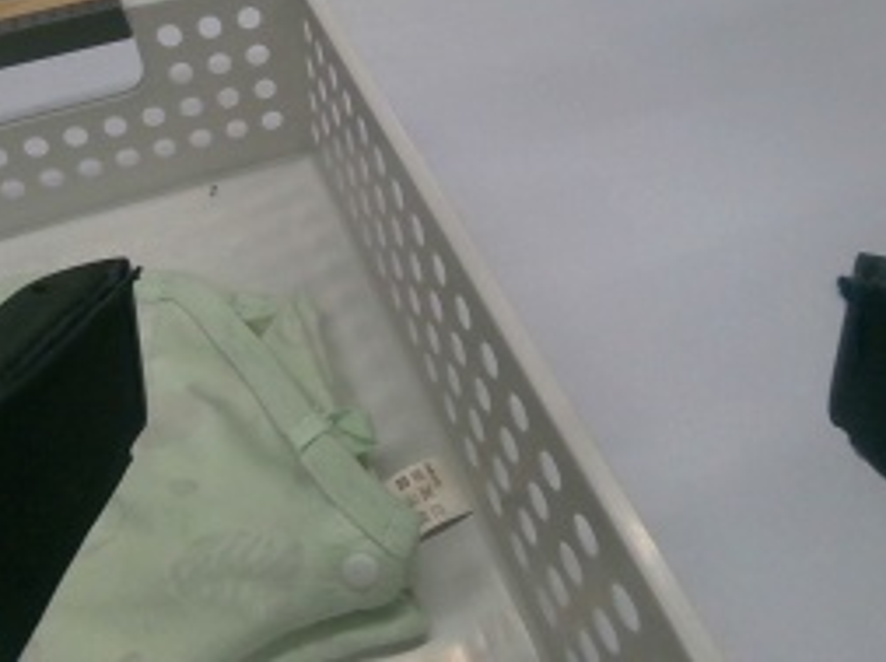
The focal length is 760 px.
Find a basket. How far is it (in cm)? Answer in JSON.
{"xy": [159, 127], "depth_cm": 29.6}
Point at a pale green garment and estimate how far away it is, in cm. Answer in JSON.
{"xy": [246, 558], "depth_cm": 18.7}
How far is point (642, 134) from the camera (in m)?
0.332
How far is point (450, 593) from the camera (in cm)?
21.1
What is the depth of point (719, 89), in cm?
35.0
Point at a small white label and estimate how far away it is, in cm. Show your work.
Pixel: (425, 485)
Edges: (413, 466), (448, 523)
Size in the image = √((448 - 413)² + (523 - 466)²) = 67 px
True size ≈ 1.9 cm
Depth = focal length · true size / size in the image = 760 · 1.9 / 67 = 21.6 cm
